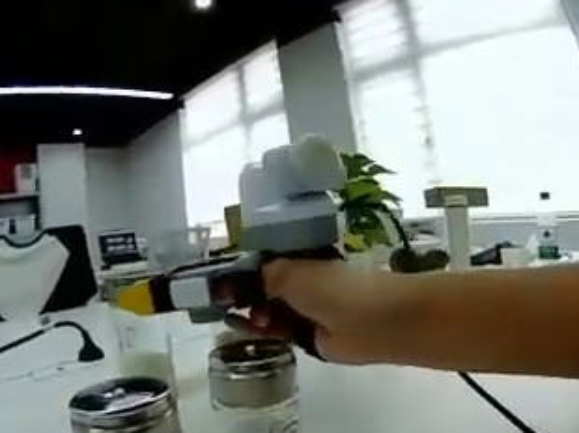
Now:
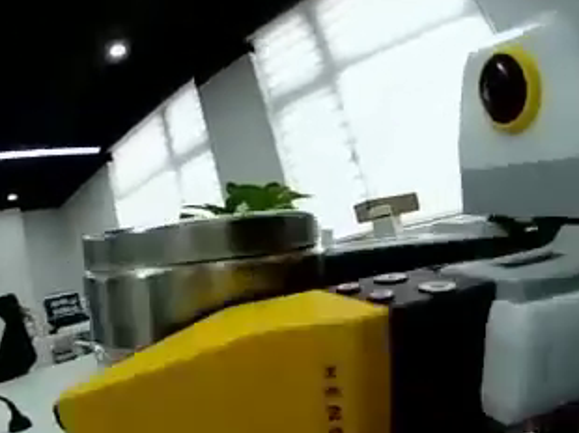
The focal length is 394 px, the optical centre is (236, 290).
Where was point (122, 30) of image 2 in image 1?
out of view
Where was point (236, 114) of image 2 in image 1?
[314, 81]
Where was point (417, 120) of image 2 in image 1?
[495, 117]
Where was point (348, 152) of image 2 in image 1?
[423, 136]
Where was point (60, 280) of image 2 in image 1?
[119, 218]
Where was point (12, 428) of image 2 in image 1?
[82, 357]
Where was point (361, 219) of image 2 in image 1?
[429, 204]
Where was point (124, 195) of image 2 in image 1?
[192, 143]
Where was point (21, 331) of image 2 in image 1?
[86, 262]
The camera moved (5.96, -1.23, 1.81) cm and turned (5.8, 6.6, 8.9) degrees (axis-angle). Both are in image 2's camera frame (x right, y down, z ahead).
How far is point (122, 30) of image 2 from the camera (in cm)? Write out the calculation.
Match in image 1: out of view, so can't triangulate
Depth by eye ≈ 254.0 cm
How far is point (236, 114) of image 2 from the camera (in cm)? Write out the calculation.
Match in image 1: (314, 81)
Lens distortion: too large to triangulate
Depth by eye ≈ 289.6 cm
